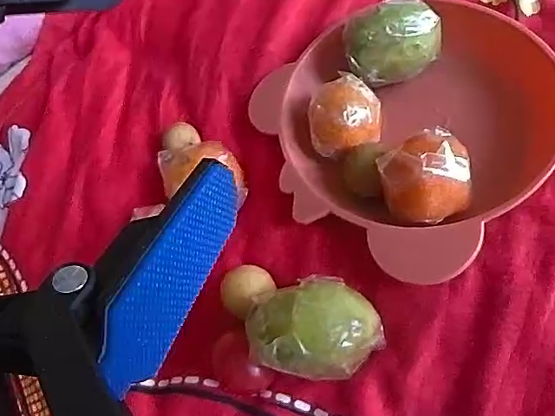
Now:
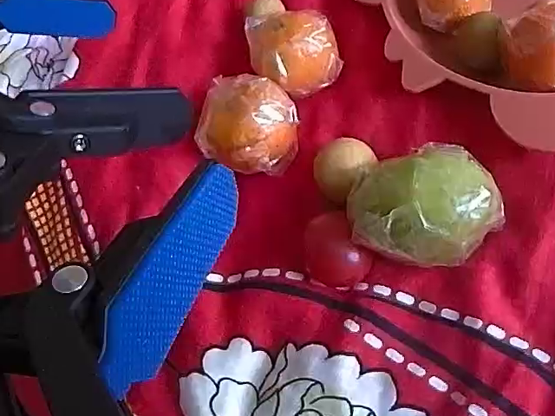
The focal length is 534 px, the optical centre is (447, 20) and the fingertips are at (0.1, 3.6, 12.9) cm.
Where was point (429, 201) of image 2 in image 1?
[306, 332]
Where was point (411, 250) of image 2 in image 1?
[297, 370]
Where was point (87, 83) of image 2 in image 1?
[33, 202]
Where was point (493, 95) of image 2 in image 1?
[370, 229]
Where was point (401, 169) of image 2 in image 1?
[284, 301]
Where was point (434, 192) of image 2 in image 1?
[310, 324]
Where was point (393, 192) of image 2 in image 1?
[277, 322]
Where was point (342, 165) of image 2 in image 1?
[241, 292]
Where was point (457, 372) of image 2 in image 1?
out of view
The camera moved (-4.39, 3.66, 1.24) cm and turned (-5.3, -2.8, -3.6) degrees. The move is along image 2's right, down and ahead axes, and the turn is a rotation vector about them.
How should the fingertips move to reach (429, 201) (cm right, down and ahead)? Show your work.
Match in image 1: (306, 332)
Lens distortion: too large to triangulate
Depth by eye ~ 16.7 cm
Right of the camera ~ -0.6 cm
Down from the camera ~ 5.9 cm
Offset = (right, down, depth) - fingertips = (-0.6, 5.9, 16.7) - (0.1, 3.6, 12.9) = (-0.7, 2.3, 3.8) cm
Between the fingers? no
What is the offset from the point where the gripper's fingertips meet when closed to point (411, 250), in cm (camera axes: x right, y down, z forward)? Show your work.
Match in image 1: (297, 370)
Lens distortion: too large to triangulate
Depth by eye ~ 16.5 cm
Right of the camera ~ -1.2 cm
Down from the camera ~ 7.6 cm
Offset = (right, down, depth) - fingertips = (-1.2, 7.6, 16.5) - (0.1, 3.6, 12.9) = (-1.3, 4.0, 3.6) cm
Between the fingers? no
